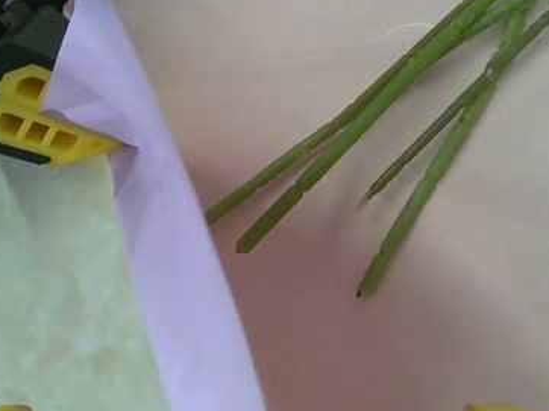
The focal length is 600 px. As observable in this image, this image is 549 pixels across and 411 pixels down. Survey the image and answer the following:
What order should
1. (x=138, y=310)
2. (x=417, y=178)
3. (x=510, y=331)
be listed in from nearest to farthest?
(x=510, y=331) → (x=417, y=178) → (x=138, y=310)

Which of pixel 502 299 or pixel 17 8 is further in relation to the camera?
pixel 17 8

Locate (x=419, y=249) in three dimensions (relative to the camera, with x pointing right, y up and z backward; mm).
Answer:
(48, -15, -202)

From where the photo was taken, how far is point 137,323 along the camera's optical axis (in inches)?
9.78

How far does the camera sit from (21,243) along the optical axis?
297 mm

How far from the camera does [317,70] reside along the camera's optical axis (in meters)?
0.242

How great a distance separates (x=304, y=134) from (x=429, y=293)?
0.262 ft

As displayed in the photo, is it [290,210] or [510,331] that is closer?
[510,331]

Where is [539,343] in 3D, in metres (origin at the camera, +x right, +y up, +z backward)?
(0.078, -0.041, -0.178)

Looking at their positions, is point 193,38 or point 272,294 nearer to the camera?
point 272,294

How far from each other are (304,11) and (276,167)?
0.071 meters

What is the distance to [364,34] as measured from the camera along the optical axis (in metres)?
0.237

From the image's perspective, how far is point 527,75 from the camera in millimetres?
202

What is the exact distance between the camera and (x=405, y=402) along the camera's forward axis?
0.623ft

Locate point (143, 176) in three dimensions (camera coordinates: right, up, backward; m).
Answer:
(-0.058, 0.013, -0.261)

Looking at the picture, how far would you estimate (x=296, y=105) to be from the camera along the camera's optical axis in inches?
9.54

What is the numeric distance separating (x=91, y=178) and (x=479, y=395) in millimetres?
196

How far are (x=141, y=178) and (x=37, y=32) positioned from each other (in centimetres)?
7.3

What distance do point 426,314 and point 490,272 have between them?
0.024 meters

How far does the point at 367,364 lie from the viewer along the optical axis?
19.9 centimetres

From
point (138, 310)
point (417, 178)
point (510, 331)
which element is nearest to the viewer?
point (510, 331)

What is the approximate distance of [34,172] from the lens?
12.12 inches
